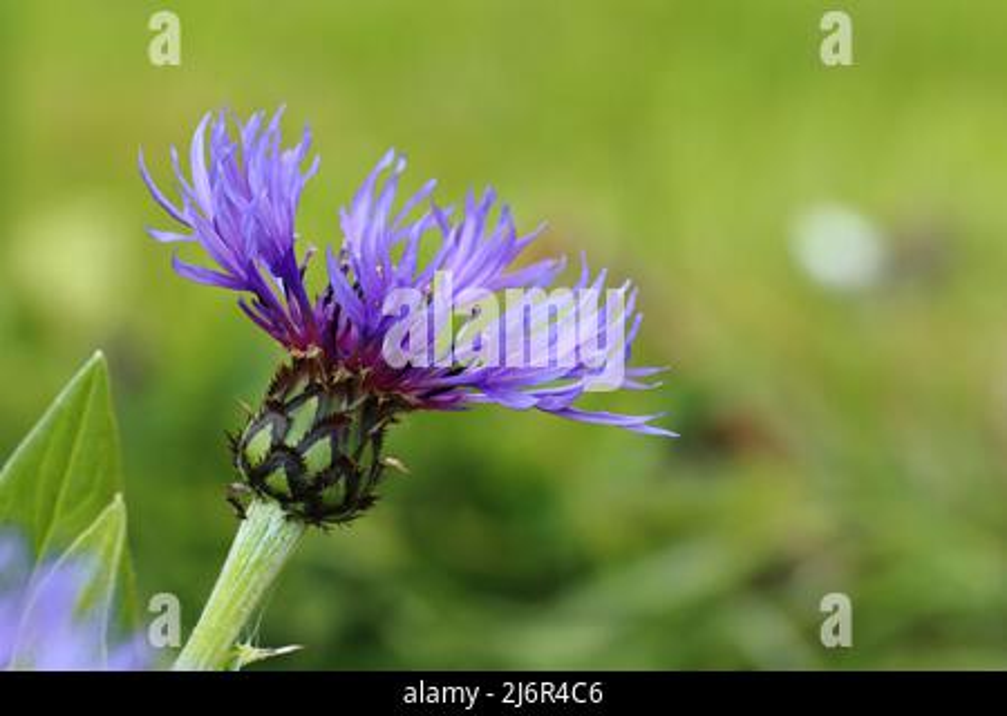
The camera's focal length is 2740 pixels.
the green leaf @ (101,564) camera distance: 12 inches
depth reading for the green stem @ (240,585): 11 inches
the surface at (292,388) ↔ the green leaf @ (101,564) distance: 1 inch
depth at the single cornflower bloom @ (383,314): 12 inches
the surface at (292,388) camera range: 12 inches
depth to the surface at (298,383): 12 inches
